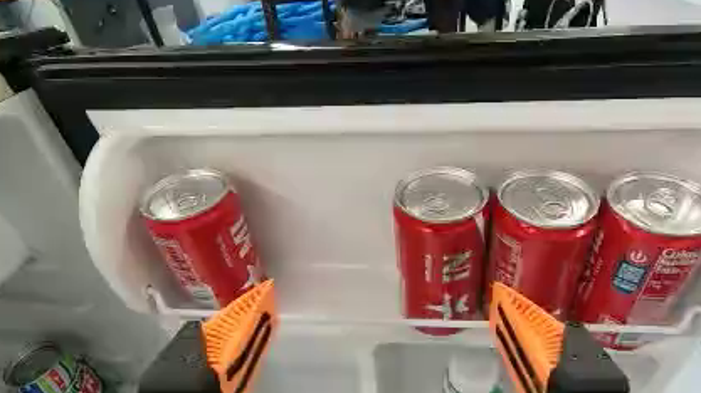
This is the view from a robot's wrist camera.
Query: Of the end can seen at x=646, y=254 and the dark cylindrical can seen at x=59, y=387, which sits deeper in the scene?
Result: dark cylindrical can
Query: What would the end can seen at x=646, y=254 measure tip to tip (centimetres)? Round it. Leave out the unit.
Result: 9
